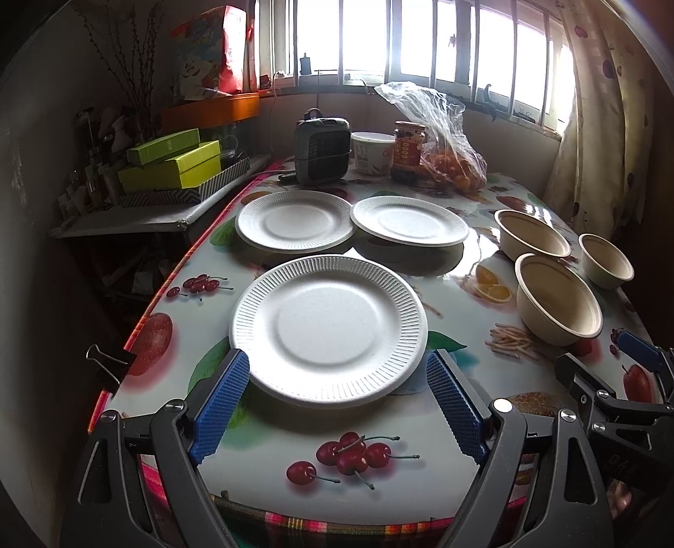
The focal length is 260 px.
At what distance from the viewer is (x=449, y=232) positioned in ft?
1.136

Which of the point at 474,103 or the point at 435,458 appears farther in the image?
the point at 474,103

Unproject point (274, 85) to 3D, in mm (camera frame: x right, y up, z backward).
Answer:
(-196, 641, -645)

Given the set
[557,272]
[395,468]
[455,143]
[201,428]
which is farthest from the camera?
[455,143]

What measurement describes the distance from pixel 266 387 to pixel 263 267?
16.0 centimetres

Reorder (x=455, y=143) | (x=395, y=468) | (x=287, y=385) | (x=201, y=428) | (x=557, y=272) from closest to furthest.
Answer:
(x=201, y=428) < (x=395, y=468) < (x=287, y=385) < (x=557, y=272) < (x=455, y=143)

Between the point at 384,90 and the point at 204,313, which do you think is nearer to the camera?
the point at 204,313

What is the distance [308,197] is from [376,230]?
157mm

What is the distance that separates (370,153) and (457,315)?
427mm

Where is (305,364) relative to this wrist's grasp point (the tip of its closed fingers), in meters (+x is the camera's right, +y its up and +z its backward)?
(-0.024, -0.031, -0.070)

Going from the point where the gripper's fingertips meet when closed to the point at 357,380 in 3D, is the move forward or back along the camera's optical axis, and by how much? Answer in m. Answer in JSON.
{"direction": "forward", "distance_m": 0.054}

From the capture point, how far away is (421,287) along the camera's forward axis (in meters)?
0.269

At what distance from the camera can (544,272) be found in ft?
0.792

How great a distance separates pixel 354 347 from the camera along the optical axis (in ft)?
0.701

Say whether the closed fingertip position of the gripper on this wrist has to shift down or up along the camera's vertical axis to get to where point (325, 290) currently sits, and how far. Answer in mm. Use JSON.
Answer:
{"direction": "up", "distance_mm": 27}

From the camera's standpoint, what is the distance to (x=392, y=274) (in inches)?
10.45

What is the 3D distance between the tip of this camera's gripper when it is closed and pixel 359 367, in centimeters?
7.8

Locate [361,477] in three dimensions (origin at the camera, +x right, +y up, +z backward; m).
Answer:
(0.017, -0.126, -0.133)

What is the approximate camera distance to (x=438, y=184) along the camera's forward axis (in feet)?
1.705

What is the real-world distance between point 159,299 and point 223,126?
1.800ft

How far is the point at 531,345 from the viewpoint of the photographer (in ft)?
0.666

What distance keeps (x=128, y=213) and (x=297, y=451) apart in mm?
662

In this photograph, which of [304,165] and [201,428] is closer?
[201,428]

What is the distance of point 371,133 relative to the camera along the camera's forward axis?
56.2cm

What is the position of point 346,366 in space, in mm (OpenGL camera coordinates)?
(9, -67, -200)

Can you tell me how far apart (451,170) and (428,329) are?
43.4 centimetres

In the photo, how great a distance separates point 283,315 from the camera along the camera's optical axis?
0.786 feet
